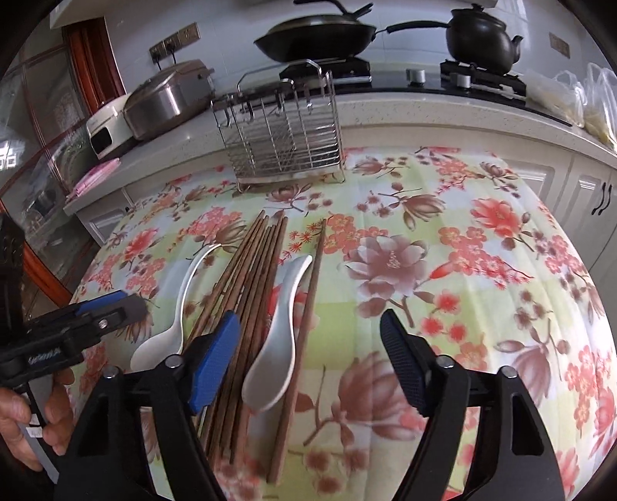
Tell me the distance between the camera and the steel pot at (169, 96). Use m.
0.474

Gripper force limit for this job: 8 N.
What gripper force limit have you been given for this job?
My gripper force limit for this job is 8 N.

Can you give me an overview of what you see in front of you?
I see a kitchen with a table covered in a floral cloth, on which lie two white spoons, a bunch of brown sticks that look like chopsticks, and a wire rack. Behind it is a counter with a stove holding a dark pan and a dark kettle, with a silver cooker off to the left. Part of a hand is visible at the left edge, along with black gripper fingers in the foreground.

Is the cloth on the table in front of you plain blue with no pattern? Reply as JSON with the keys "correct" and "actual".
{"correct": false, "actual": "The cloth has a floral pattern in pink and red on a pale background."}

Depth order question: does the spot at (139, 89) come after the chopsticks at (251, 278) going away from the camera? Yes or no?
yes

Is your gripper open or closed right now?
It is open.

